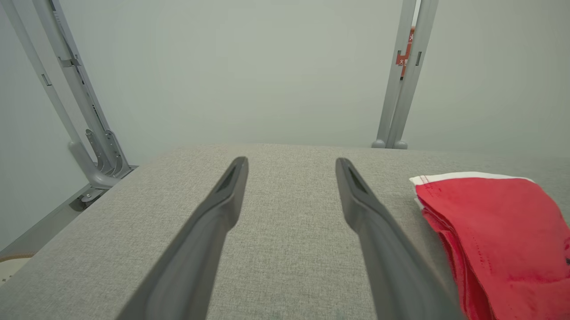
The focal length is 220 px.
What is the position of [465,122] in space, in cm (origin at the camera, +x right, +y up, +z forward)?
(52.9, 8.9, 62.1)

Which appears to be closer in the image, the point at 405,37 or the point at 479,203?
the point at 479,203

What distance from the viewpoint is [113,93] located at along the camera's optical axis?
0.725 meters

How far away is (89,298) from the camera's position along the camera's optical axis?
181mm

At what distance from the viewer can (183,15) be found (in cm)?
57.6

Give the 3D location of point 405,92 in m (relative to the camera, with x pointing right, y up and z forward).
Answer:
(0.341, 0.170, 0.607)

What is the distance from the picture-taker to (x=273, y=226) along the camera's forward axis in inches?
9.36

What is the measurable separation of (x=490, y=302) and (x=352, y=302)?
92 mm

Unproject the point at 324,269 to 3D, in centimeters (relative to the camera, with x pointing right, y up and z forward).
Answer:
(3.6, -10.5, 19.5)

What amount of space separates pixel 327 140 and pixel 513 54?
1.711 ft

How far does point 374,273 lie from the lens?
2.60 inches

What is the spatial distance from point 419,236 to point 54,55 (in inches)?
40.19

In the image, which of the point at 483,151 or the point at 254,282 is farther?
the point at 483,151

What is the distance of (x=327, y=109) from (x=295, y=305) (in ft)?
1.858

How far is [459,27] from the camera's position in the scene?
1.669ft

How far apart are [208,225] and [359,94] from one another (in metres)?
0.638

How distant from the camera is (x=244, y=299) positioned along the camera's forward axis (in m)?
0.177

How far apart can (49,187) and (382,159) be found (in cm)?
94.5

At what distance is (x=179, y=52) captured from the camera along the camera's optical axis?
0.628 m

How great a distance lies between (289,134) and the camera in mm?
723

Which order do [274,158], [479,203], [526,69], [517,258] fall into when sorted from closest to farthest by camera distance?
[517,258]
[479,203]
[274,158]
[526,69]

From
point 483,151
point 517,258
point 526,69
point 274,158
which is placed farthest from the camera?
point 483,151

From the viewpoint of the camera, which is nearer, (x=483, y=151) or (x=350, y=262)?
(x=350, y=262)
